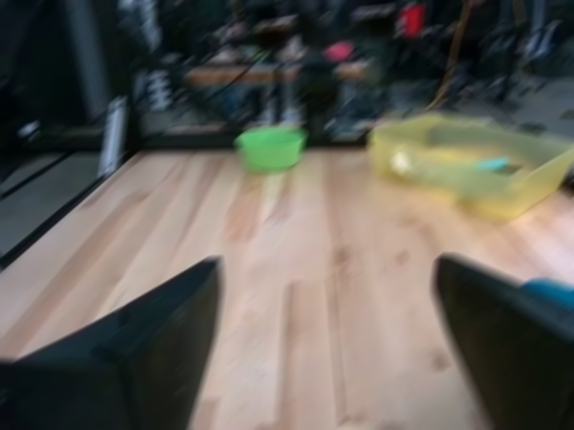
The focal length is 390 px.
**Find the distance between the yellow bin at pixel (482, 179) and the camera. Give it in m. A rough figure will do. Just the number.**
0.49

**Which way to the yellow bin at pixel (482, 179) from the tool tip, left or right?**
right

